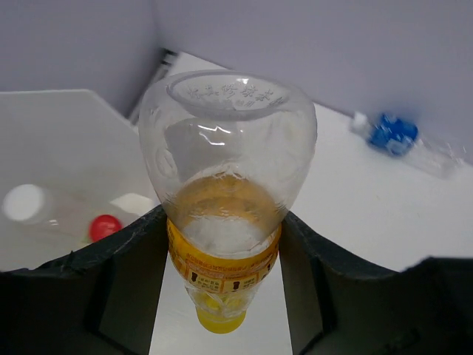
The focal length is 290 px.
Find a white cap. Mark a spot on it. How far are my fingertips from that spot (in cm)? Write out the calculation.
Where the fingertips would meet: pixel (224, 212), depth ≈ 14.9 cm
White cap: pixel (26, 203), depth ≈ 29.0 cm
Forward = object depth − fingertip depth = 29.0 − 14.9 = 14.1 cm
Right of the fingertips ≈ -20.5 cm
Down from the fingertips ≈ 0.6 cm
Total distance = √(forward² + right² + down²) = √(14.1² + (-20.5)² + 0.6²) = 24.9 cm
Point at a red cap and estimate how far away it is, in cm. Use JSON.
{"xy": [100, 229], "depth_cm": 29.7}
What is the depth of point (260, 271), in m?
0.13
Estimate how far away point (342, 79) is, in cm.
52.1
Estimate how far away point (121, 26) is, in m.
0.49
